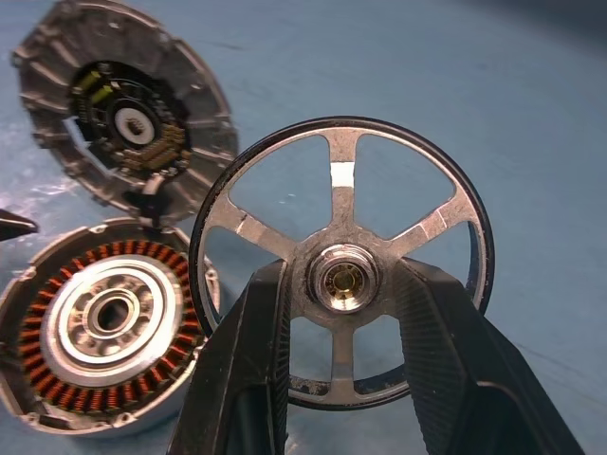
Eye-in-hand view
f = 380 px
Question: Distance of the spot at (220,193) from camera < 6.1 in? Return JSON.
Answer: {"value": true}

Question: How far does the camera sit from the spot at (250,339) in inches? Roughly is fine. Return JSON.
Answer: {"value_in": 3}

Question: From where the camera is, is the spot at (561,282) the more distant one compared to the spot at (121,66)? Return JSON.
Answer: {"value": true}

